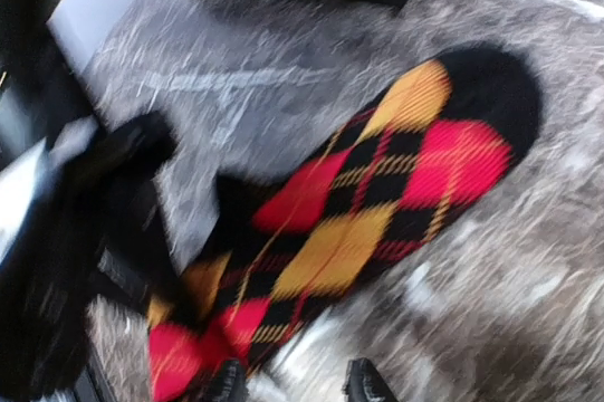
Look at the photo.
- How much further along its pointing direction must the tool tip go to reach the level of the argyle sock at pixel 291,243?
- roughly 3.1 inches
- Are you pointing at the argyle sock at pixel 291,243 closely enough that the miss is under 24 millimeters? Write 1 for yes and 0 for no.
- 1
